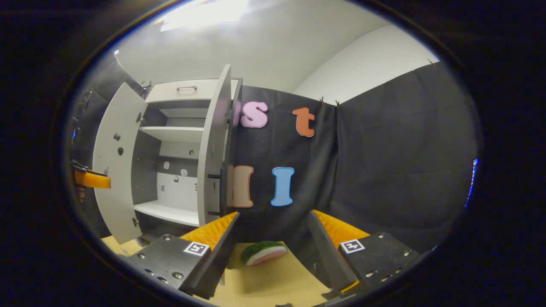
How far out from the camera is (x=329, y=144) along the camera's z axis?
3.496ft

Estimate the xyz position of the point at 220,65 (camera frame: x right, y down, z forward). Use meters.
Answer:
(-0.856, -1.683, 1.620)

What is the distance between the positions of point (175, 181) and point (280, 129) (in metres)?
0.828

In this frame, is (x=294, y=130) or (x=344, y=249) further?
(x=294, y=130)

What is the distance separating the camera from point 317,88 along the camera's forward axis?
5.538 ft

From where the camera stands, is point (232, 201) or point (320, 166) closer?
point (232, 201)

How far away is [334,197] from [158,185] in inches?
51.40

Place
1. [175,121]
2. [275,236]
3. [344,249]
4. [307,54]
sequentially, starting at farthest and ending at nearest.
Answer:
[307,54]
[275,236]
[175,121]
[344,249]

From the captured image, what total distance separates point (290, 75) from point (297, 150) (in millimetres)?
1912

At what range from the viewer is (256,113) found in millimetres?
949

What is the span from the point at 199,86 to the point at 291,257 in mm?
1244

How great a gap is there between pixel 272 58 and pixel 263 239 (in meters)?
2.548

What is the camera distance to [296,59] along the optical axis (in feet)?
5.318

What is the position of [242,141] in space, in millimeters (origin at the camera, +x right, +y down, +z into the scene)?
(-207, -114, 897)

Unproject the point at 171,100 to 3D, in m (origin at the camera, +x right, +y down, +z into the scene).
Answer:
(-0.508, -0.314, 0.484)

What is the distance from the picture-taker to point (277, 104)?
3.354 feet

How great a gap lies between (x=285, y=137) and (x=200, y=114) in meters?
0.615

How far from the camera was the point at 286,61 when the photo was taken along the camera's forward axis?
1662 mm

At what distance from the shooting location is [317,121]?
1.097 meters

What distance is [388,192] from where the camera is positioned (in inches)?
22.52

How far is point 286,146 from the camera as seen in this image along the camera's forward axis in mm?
981

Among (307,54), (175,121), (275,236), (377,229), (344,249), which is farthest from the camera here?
(307,54)

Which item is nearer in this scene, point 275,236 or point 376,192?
point 376,192
